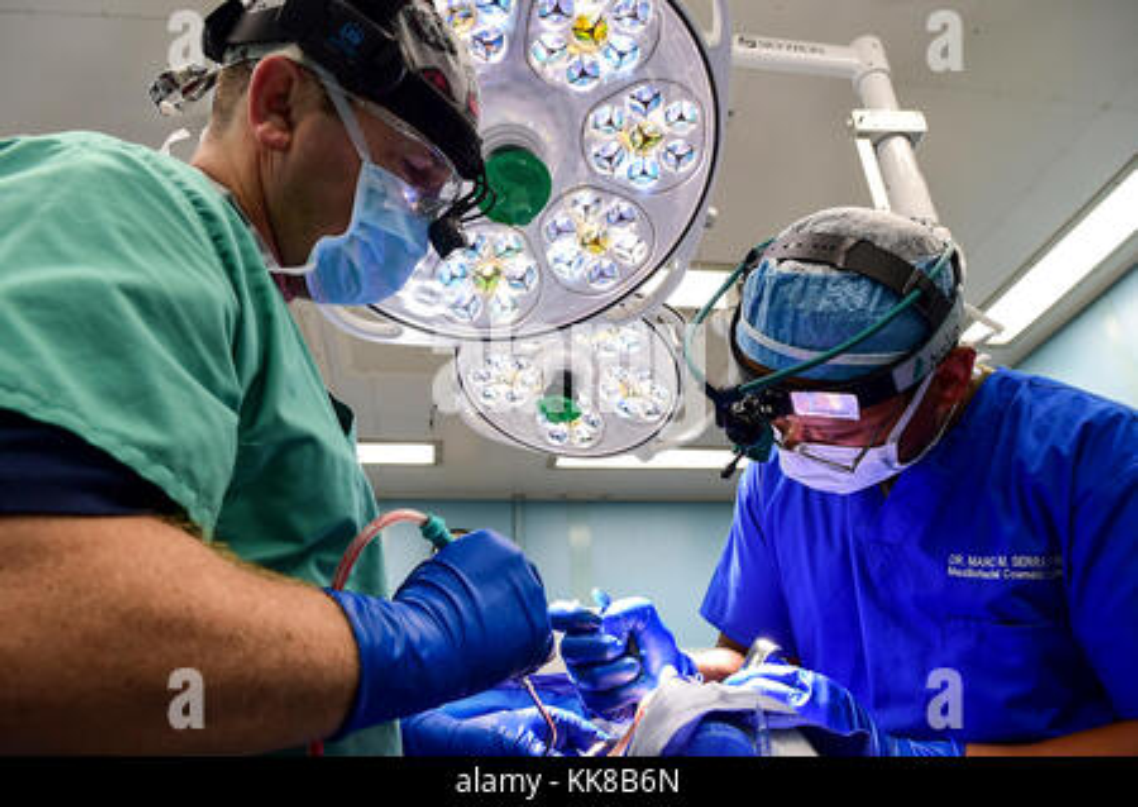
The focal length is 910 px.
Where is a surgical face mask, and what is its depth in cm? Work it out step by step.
Location: (367, 234)
Opposite edges: (342, 94), (360, 304)
Apparent span = sqrt((360 - 342)^2 + (304 - 94)^2) = 211 px
Actual span ≈ 16.0 cm
Distance = focal length * actual span / apparent span = 910 * 16.0 / 211 = 69.0 cm
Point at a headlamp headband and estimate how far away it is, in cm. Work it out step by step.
Location: (866, 390)
Opposite edges: (716, 406), (959, 261)
Apparent span = sqrt((959 - 716)^2 + (406 - 261)^2) = 283 px
Actual span ≈ 25.5 cm
Distance = focal length * actual span / apparent span = 910 * 25.5 / 283 = 82.0 cm
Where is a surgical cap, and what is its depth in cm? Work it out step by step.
Location: (838, 299)
Opposite edges: (742, 350), (949, 239)
Apparent span = sqrt((949 - 742)^2 + (350 - 239)^2) = 235 px
Actual span ≈ 21.1 cm
Distance = focal length * actual span / apparent span = 910 * 21.1 / 235 = 81.7 cm
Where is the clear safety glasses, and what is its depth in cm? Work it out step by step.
Location: (395, 150)
Opposite edges: (274, 49), (453, 203)
Apparent span = sqrt((453 - 274)^2 + (203 - 49)^2) = 236 px
Actual span ≈ 18.4 cm
Distance = focal length * actual span / apparent span = 910 * 18.4 / 236 = 70.9 cm
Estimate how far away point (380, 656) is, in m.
0.460
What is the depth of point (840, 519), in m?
0.938
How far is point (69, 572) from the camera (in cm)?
38.7
